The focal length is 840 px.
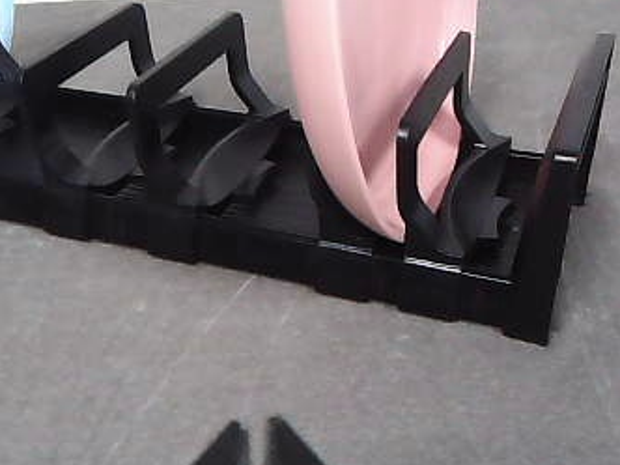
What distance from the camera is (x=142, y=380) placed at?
309mm

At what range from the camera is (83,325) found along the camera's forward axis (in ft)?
1.103

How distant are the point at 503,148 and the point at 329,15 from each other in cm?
16.4

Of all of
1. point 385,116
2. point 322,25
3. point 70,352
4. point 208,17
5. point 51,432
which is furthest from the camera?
point 208,17

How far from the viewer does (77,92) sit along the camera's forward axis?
1.607 ft

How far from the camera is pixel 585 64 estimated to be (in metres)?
0.347

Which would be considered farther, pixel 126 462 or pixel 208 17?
pixel 208 17

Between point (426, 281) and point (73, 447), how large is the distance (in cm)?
14.5

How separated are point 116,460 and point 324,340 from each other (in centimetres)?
9.2

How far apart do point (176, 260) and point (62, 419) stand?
101mm

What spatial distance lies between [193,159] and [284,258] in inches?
4.25

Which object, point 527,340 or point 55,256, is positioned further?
point 55,256

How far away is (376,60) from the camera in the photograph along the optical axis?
370 millimetres

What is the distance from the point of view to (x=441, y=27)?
42.1 cm

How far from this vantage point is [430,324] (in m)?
0.334

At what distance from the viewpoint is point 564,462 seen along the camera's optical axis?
0.274 meters

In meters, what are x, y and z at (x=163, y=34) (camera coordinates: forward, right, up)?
(0.621, -0.108, 0.146)

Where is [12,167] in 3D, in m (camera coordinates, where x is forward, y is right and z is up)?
(0.437, -0.157, 0.035)

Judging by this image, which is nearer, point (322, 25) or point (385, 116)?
point (322, 25)

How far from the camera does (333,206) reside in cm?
33.1

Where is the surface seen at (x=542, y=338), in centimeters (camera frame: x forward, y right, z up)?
(32.2, 8.6, -4.0)

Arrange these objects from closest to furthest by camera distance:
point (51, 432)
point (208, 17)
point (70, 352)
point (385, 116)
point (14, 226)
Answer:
point (51, 432) → point (70, 352) → point (385, 116) → point (14, 226) → point (208, 17)

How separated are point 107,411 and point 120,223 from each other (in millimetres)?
107
